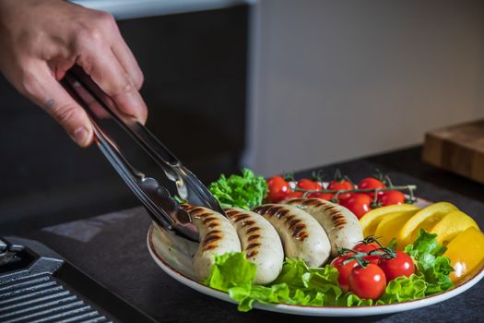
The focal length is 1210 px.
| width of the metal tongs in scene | 0.043 metres. |
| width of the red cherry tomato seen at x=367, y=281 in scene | 0.029 metres. |
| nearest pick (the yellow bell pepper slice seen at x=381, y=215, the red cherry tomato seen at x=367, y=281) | The red cherry tomato. |
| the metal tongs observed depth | 1.022 metres. |
